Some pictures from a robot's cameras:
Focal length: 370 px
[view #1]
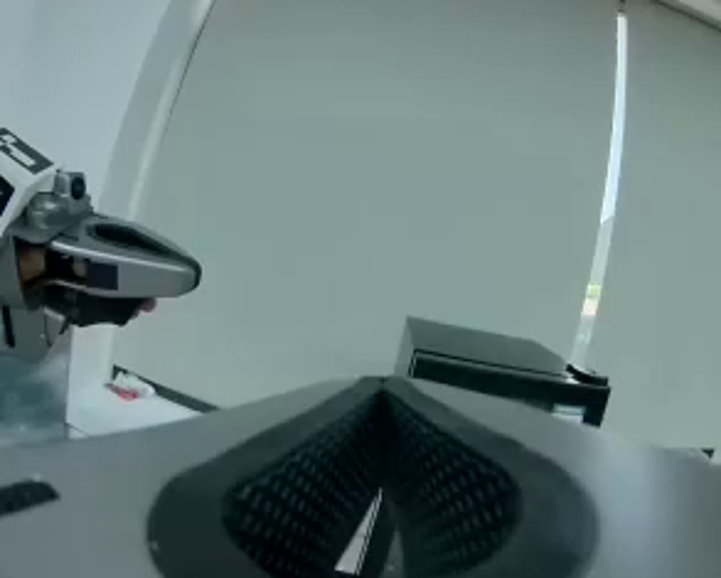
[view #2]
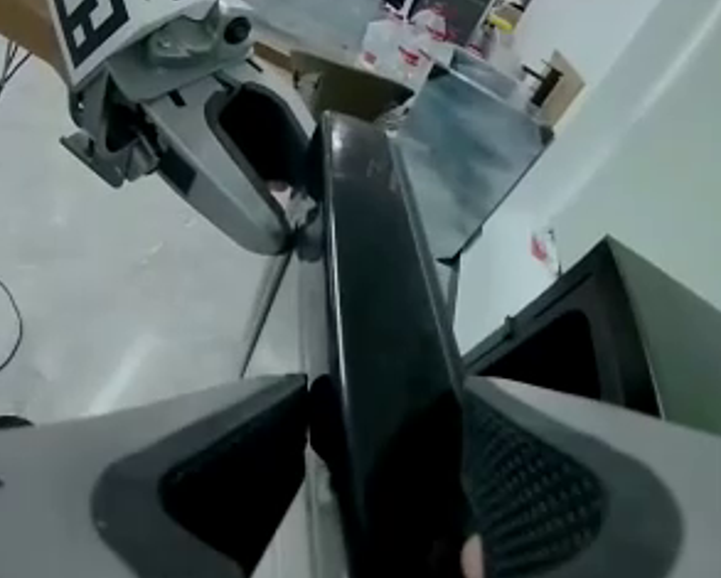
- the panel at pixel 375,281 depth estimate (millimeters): 130
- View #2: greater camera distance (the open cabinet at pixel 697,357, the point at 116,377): point at 116,377
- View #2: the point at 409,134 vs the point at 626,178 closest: point at 626,178
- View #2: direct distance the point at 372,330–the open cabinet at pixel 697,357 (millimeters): 212
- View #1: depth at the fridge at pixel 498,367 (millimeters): 674
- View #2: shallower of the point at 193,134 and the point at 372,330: point at 372,330
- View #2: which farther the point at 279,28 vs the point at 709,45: point at 279,28
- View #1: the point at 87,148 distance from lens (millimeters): 1085
